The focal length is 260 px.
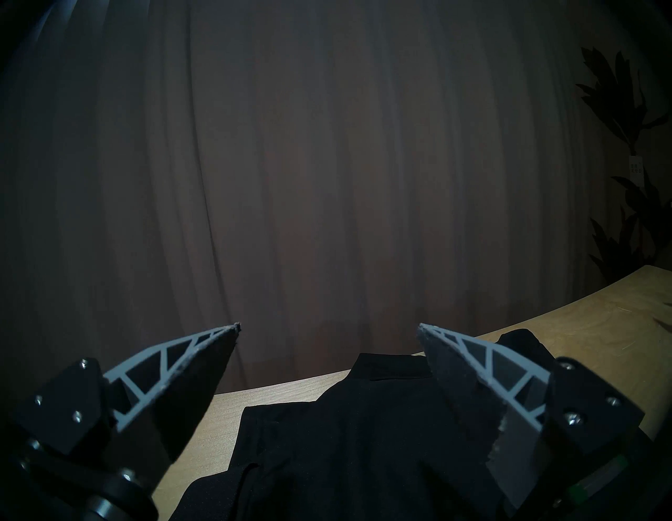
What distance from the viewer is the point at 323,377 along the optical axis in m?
0.325

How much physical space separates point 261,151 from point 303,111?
183 millimetres

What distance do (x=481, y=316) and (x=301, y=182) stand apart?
859 millimetres

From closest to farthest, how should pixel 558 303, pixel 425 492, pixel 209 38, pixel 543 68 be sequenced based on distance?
pixel 425 492, pixel 209 38, pixel 543 68, pixel 558 303

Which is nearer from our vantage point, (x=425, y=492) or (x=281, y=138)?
(x=425, y=492)

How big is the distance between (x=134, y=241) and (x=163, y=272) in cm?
13.2

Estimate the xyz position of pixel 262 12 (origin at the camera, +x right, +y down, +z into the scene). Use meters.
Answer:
(-0.227, -0.805, 0.693)

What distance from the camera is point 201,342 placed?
3.42 inches

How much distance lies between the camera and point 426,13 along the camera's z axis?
2.441 feet

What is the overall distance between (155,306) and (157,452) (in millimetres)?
880

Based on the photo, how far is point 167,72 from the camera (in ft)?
2.153

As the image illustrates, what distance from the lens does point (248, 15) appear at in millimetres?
687

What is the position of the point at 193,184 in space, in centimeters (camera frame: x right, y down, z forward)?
(-41.3, -22.3, 73.0)

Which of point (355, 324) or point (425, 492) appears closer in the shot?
point (425, 492)

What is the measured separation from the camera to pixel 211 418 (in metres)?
0.264

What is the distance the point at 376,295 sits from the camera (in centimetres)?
90.2

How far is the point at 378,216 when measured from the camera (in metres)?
0.855

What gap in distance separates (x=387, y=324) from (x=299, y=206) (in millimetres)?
524

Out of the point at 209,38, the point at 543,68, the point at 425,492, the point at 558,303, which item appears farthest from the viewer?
the point at 558,303

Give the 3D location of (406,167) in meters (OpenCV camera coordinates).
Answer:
(0.249, -0.305, 0.836)

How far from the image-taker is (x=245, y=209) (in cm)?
78.2

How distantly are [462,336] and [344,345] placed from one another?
87.4 cm
